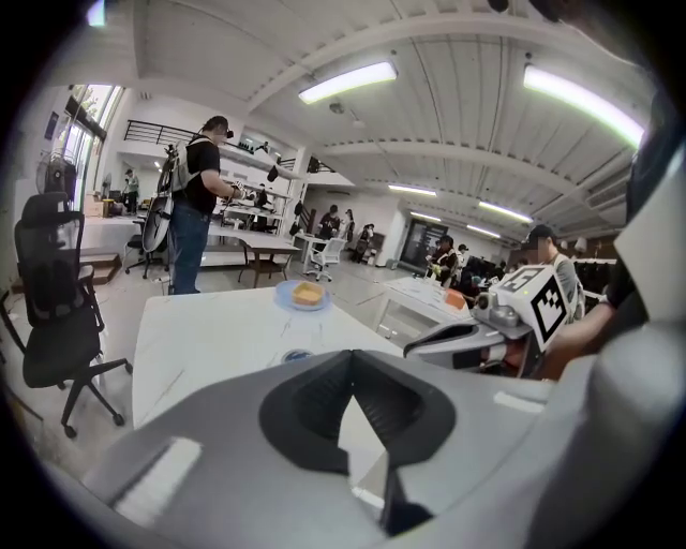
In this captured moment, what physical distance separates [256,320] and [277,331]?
0.086 metres

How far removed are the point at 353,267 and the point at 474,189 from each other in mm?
3801

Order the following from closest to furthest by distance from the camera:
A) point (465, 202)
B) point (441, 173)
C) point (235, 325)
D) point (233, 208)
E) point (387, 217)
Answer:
point (235, 325), point (233, 208), point (441, 173), point (465, 202), point (387, 217)

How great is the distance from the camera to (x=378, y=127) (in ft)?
6.841

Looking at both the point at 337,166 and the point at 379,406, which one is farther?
the point at 337,166

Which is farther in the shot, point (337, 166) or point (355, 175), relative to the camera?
point (355, 175)

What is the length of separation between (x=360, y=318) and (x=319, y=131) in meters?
3.597

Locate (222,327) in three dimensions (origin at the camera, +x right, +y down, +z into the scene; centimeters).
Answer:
(-35.6, 15.7, 39.0)

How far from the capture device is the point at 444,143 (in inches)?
74.52

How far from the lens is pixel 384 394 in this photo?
75mm

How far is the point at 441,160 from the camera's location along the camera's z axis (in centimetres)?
240.6

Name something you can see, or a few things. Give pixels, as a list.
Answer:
- tape [297, 356]

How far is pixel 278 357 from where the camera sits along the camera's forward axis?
0.369m

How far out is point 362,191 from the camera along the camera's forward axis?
5317mm

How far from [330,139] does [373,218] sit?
2.915m

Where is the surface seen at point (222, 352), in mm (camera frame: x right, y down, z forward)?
(-300, 193, 316)

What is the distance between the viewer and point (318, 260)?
2.964m

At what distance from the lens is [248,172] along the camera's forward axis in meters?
5.991
